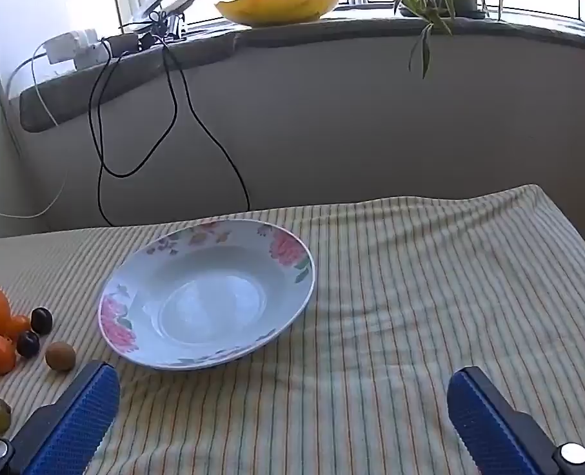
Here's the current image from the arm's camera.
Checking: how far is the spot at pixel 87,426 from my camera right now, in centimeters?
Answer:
8.1
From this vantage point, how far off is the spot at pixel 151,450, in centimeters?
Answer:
21.3
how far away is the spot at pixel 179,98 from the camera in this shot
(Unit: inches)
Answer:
22.0
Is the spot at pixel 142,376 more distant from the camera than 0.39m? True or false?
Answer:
false
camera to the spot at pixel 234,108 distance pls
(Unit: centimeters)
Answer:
56.9
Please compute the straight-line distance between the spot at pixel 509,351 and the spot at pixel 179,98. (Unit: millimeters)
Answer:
536
